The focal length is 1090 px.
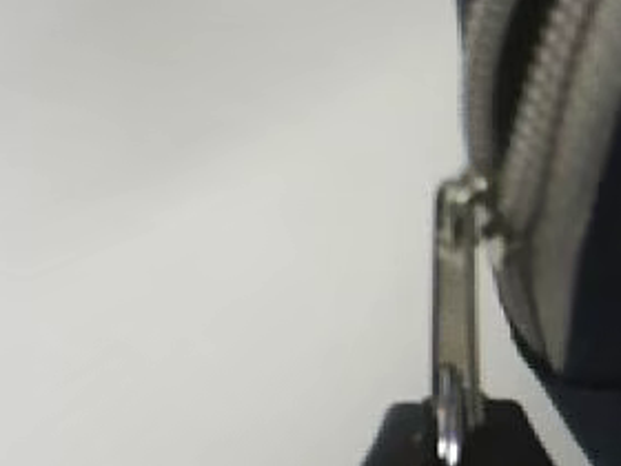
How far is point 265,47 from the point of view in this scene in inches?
12.88

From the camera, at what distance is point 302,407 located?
9.90 inches

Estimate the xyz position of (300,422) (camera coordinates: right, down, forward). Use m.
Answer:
(-0.002, 0.043, 0.249)

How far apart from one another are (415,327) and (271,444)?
43 millimetres

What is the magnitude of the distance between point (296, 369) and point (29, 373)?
0.068 metres

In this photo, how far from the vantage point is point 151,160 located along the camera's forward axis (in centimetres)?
31.2

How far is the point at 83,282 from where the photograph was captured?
0.292 m

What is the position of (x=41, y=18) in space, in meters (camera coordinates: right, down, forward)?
(-0.084, -0.067, 0.361)

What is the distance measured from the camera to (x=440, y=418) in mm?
111

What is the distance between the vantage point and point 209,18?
0.342m

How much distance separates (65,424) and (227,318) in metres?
0.044

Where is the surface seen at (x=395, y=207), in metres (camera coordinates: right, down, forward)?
(0.022, -0.007, 0.279)

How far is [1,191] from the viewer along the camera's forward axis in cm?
31.9

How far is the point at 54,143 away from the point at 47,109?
0.015m

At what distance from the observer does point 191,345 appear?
27.1 cm

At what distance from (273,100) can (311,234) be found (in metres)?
0.050

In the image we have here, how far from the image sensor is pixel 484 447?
0.332ft

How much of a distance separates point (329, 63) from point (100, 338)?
0.101 metres
